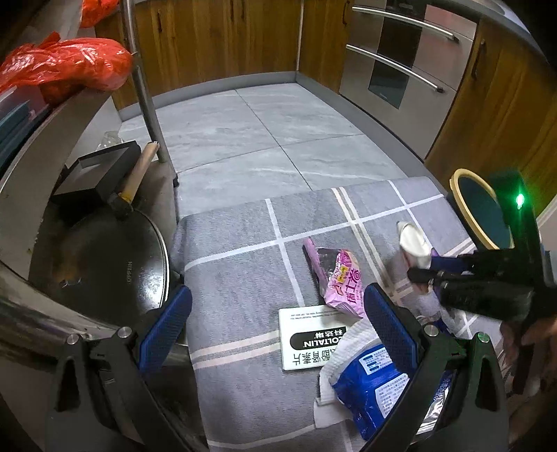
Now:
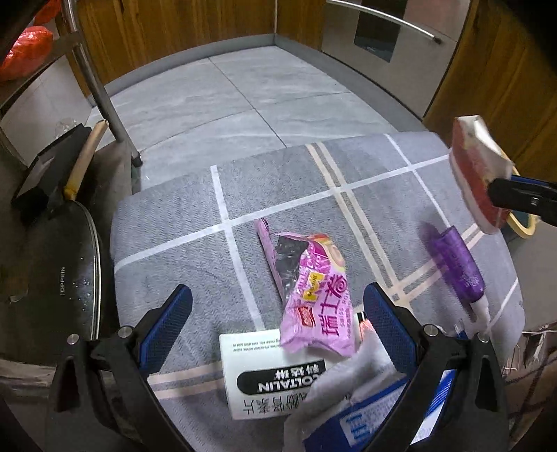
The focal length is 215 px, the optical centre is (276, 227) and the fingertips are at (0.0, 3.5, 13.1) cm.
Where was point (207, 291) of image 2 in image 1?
[267, 283]
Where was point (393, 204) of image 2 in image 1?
[391, 233]
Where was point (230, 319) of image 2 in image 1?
[283, 301]
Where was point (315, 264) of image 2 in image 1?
[343, 261]
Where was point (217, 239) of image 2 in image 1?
[273, 249]
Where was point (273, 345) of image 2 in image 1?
[314, 316]
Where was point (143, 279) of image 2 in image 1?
[216, 274]
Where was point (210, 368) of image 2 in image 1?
[267, 336]
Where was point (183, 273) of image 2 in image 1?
[250, 271]
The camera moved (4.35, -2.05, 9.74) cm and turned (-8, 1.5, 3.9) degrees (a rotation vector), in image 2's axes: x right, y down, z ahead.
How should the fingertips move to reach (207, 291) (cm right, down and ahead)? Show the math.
Match in image 1: (267, 283)
Lens distortion: too large to triangulate
Estimated depth ~ 16.7 cm
Right of the camera ~ -5.8 cm
Down from the camera ~ 5.3 cm
Offset = (right, down, depth) - fingertips = (-5.8, 5.3, 16.7) - (0.0, 3.5, 13.1) = (-5.8, 1.8, 3.6) cm
If I closed now, would that point be between the fingertips? no
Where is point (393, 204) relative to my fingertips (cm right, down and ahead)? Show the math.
Match in image 1: (391, 233)
Lens distortion: too large to triangulate
Estimated depth ~ 21.3 cm
Right of the camera ~ 13.1 cm
Down from the camera ~ -2.6 cm
Offset = (right, down, depth) - fingertips = (13.1, -2.6, 21.3) - (0.0, 3.5, 13.1) = (13.1, -6.1, 8.2) cm
If I closed now, would that point be between the fingertips? no
